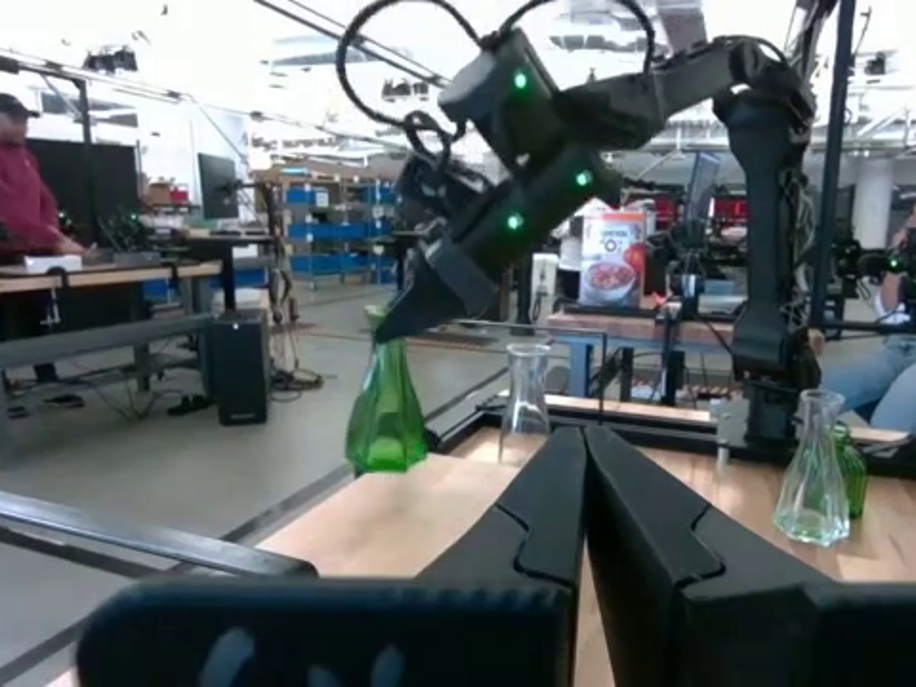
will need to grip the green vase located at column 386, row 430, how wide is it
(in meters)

Probably around 0.053 meters.

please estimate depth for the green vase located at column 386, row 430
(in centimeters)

The camera is 50.4 centimeters from the green vase located at column 386, row 430.

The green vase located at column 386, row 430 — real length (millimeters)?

Roughly 105 millimeters.

